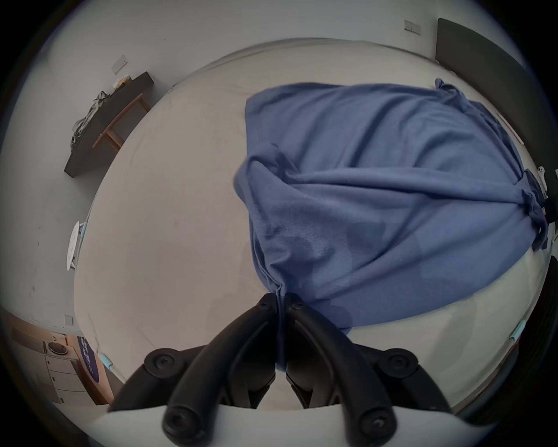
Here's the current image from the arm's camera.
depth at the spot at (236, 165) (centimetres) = 17.2
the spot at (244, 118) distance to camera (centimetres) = 21.0
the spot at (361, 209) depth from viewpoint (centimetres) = 12.5
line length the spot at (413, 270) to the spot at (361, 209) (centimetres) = 7.5
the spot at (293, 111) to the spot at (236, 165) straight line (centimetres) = 11.2
